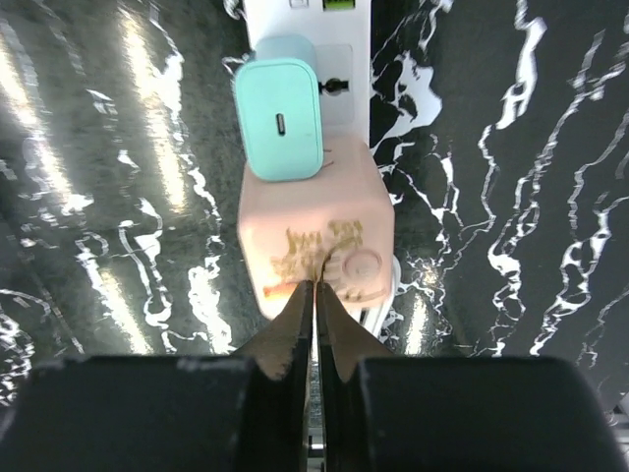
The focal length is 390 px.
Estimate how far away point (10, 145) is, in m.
0.210
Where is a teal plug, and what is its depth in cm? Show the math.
Pixel: (276, 86)
Opposite edges: (238, 112), (319, 105)
Size in pixels = √((319 − 238)² + (112 − 105)²) = 81 px
True size ≈ 2.7 cm
Depth = focal length × true size ÷ size in pixels = 390 × 2.7 ÷ 81 = 13.0 cm
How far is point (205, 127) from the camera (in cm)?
20.7
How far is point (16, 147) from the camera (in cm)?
21.1
